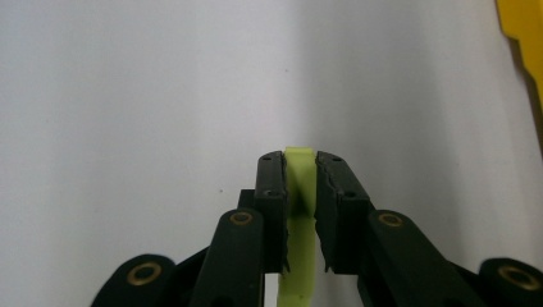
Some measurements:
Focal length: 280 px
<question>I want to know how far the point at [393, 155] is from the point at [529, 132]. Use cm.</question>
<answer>Approximately 7.7 centimeters</answer>
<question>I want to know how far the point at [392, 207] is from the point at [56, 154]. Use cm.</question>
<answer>Approximately 17.7 centimeters</answer>
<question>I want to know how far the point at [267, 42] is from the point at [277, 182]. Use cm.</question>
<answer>Approximately 10.4 centimeters</answer>
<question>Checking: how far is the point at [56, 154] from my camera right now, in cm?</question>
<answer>Approximately 14.4 centimeters</answer>
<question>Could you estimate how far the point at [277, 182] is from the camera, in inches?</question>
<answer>Approximately 3.0 inches</answer>
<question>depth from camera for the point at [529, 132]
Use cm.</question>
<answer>Approximately 15.1 centimeters</answer>
